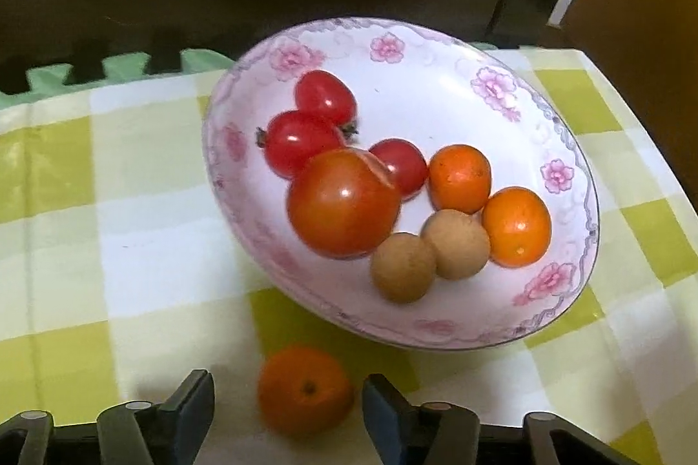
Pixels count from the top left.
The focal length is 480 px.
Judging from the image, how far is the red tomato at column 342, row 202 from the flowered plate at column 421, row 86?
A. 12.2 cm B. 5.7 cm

A.

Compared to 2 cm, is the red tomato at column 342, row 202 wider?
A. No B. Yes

B.

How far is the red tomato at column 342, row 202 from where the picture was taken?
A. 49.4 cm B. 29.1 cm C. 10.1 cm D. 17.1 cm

D.

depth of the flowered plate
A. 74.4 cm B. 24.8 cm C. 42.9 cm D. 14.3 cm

B.

